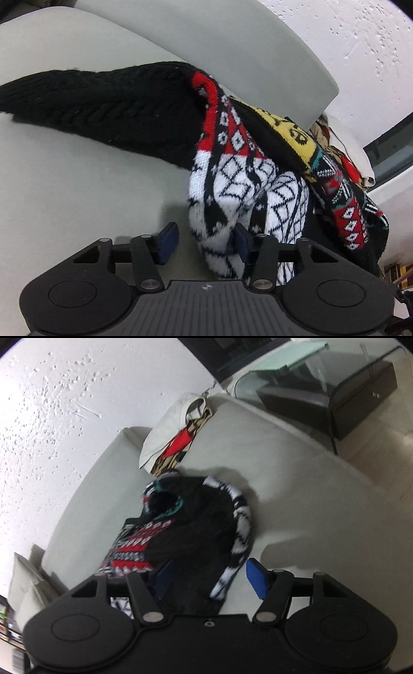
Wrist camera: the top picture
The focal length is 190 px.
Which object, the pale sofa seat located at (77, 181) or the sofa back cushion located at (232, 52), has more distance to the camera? sofa back cushion
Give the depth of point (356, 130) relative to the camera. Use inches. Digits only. 23.6
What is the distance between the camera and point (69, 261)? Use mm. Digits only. 65
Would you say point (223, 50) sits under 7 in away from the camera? No.
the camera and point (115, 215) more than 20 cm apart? No.
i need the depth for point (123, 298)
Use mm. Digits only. 51
